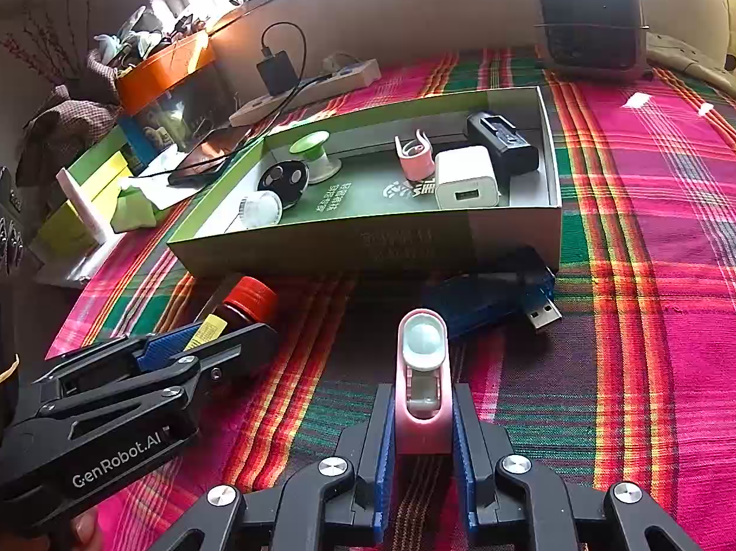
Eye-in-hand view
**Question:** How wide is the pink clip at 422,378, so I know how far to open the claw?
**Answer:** About 1.8 cm

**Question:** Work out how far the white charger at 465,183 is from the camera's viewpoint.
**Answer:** About 18.3 cm

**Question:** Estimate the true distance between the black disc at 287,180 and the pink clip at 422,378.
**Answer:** About 19.9 cm

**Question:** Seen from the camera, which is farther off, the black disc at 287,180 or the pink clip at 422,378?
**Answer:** The black disc

